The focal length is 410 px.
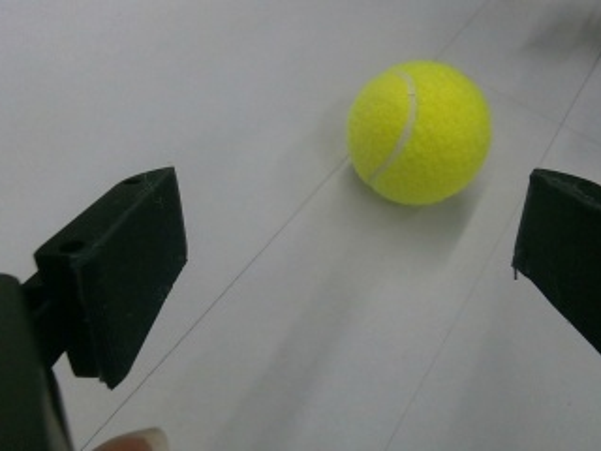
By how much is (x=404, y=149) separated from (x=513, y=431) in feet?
0.405

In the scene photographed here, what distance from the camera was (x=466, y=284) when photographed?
191 millimetres

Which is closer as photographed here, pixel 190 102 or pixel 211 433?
pixel 211 433

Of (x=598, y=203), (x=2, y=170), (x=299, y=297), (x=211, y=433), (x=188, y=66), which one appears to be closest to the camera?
(x=598, y=203)

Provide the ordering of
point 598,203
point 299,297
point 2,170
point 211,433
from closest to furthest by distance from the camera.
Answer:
point 598,203 < point 211,433 < point 299,297 < point 2,170

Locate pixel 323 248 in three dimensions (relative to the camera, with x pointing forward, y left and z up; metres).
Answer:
(0.197, -0.012, -0.011)

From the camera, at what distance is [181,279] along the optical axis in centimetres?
18.6

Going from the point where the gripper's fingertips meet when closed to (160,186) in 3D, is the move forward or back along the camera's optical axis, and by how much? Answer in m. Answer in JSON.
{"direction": "back", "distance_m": 0.017}

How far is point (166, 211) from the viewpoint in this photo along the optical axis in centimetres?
9.2

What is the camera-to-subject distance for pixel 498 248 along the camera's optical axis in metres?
0.202

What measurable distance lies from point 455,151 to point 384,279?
0.217ft

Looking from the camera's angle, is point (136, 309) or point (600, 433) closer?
point (136, 309)

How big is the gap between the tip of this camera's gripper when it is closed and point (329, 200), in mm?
105

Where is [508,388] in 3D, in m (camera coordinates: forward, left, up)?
(0.167, -0.088, -0.069)

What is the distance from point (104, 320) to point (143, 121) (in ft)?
0.612

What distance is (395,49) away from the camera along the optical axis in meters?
0.278

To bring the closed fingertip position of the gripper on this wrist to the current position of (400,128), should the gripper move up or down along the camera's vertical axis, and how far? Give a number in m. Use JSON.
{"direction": "up", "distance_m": 0.035}

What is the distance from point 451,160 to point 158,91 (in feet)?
0.573

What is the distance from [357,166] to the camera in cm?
19.3

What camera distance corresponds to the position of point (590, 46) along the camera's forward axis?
292mm

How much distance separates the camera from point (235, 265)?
0.191 meters

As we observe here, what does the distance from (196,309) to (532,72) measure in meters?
0.269

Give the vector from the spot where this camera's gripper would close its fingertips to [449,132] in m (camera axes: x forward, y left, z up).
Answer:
(0.056, -0.050, 0.034)

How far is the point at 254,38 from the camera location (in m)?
0.275

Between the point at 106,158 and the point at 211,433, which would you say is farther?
the point at 106,158

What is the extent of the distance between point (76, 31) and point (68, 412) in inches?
9.22

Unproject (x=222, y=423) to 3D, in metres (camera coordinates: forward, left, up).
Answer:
(0.157, 0.030, -0.076)
